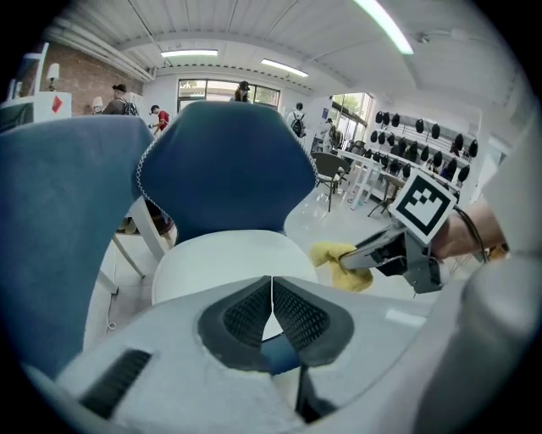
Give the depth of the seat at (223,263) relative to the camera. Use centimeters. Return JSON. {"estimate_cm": 31.6}
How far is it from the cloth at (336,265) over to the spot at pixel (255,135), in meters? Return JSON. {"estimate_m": 0.360}
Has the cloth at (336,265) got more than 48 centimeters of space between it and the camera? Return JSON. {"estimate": false}
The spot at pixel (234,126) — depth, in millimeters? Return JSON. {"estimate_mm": 285}
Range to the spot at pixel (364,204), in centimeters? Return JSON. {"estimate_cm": 203.7}
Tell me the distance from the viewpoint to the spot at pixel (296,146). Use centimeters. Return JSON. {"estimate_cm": 33.2}
